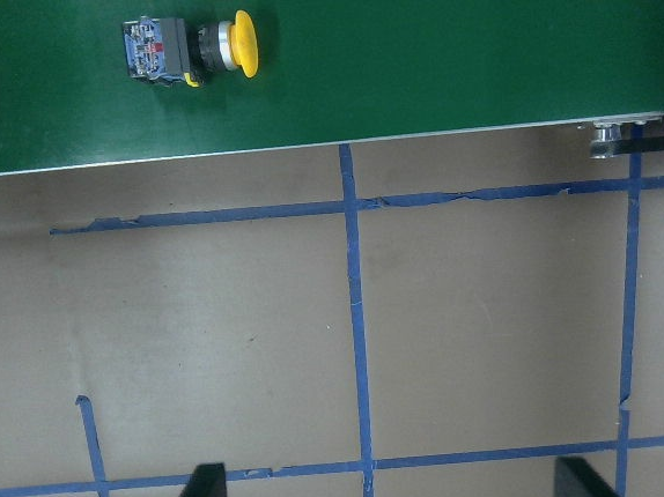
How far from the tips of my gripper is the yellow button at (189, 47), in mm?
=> 291
